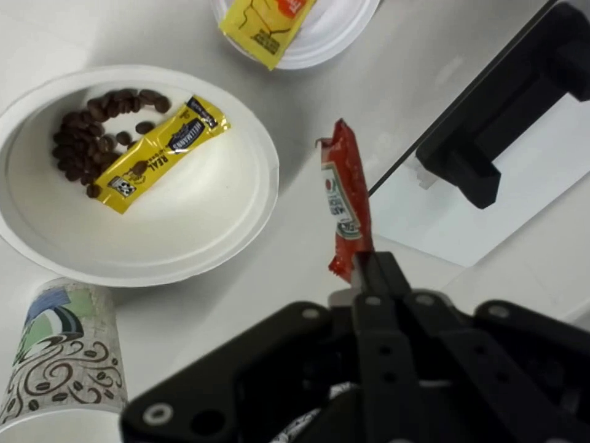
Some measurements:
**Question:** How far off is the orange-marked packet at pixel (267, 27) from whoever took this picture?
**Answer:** 23.2 centimeters

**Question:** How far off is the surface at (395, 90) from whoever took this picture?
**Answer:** 31.3 centimeters

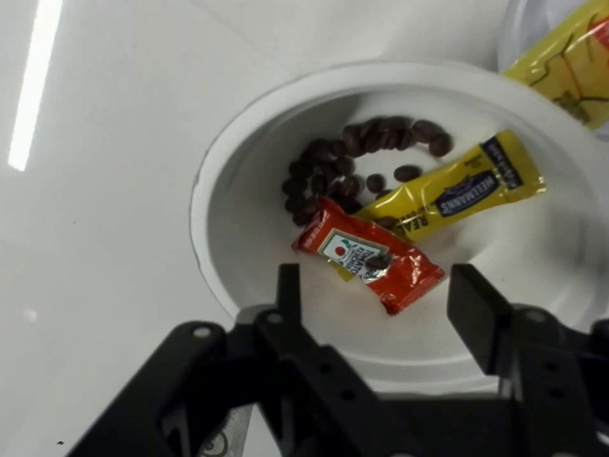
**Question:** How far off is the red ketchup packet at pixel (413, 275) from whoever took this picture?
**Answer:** 21.4 centimeters

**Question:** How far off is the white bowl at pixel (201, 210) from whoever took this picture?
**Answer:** 17.4 centimeters

